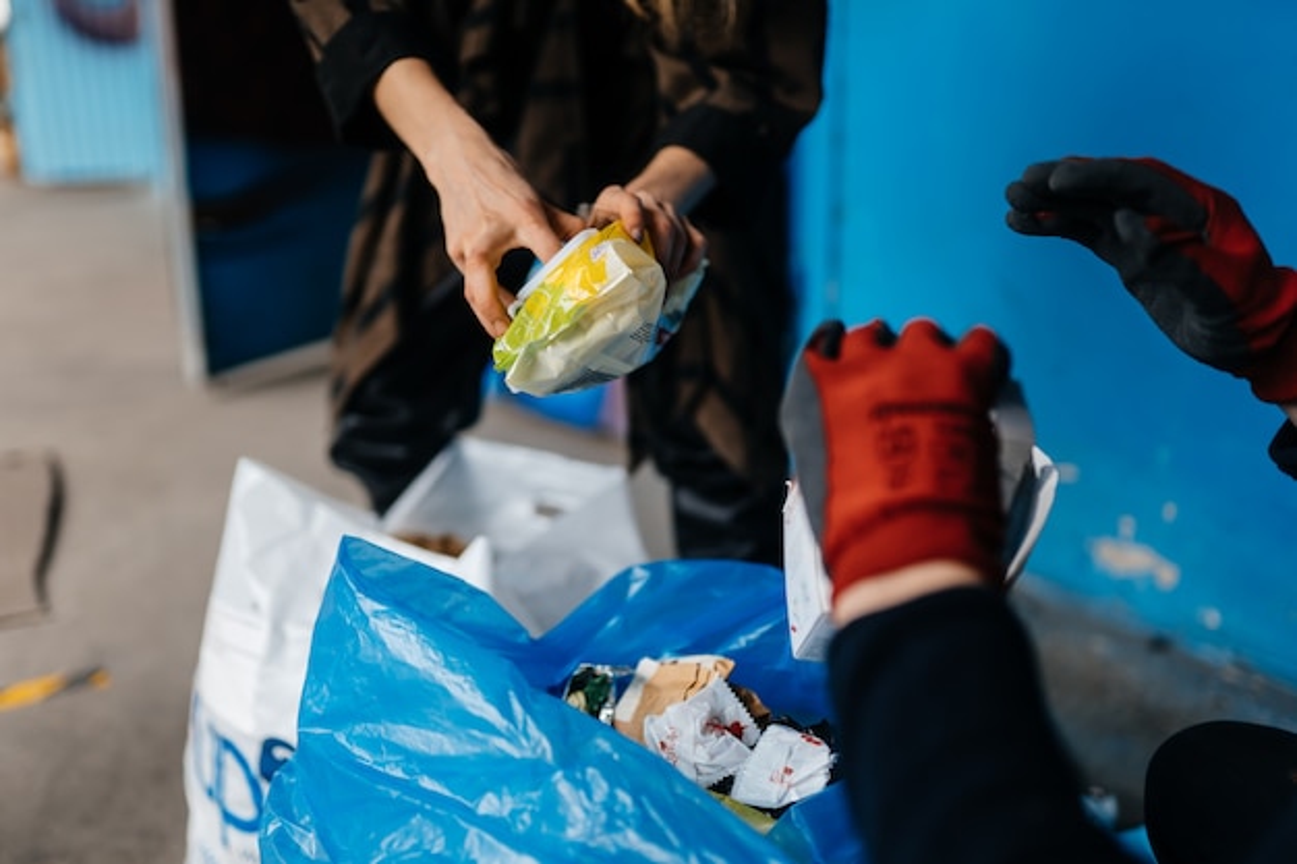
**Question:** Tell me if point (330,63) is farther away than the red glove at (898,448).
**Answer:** Yes

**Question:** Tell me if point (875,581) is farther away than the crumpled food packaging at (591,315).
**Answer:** No

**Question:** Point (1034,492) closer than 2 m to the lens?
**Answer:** Yes

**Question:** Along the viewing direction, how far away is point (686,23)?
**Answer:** 155.3 cm or so.

